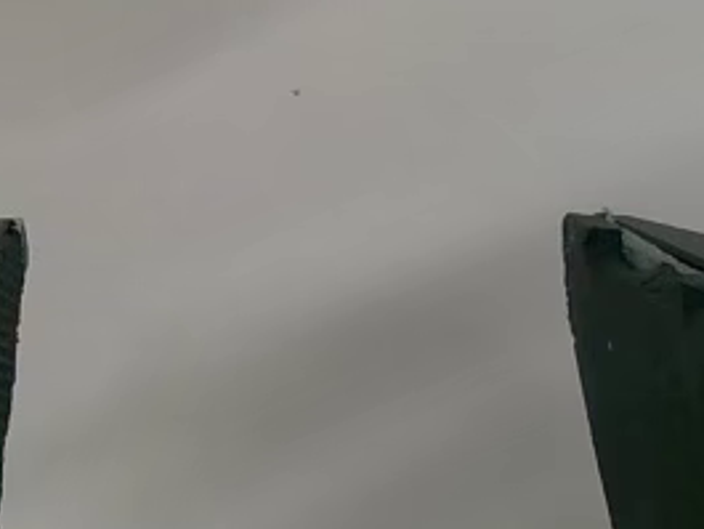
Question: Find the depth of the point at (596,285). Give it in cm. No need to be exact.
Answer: Looks like 10 centimeters.

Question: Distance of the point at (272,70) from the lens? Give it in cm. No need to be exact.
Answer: Estimated at 24 centimeters.

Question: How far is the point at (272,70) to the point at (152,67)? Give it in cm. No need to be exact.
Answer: Somewhere around 3 centimeters.

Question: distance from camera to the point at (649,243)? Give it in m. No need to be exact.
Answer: It's about 0.09 meters away.

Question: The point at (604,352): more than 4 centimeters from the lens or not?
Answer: yes

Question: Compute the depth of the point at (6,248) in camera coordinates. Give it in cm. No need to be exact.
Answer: It's roughly 9 centimeters from the lens.

